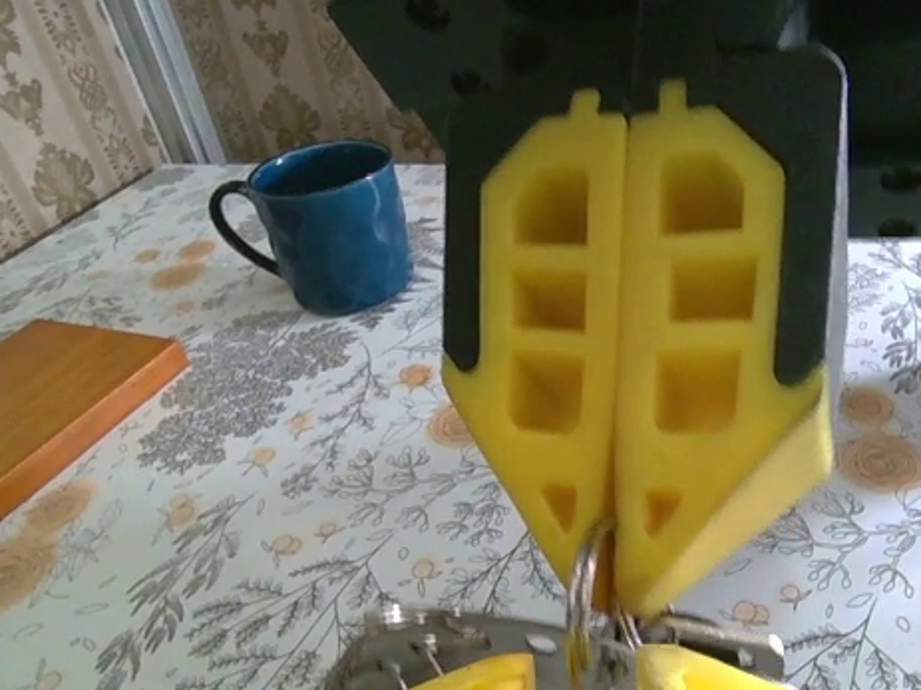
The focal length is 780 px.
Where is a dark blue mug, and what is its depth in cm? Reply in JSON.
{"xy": [329, 199], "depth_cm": 44.4}
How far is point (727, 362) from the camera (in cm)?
9.4
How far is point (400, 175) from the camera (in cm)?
68.1
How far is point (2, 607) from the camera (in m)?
0.330
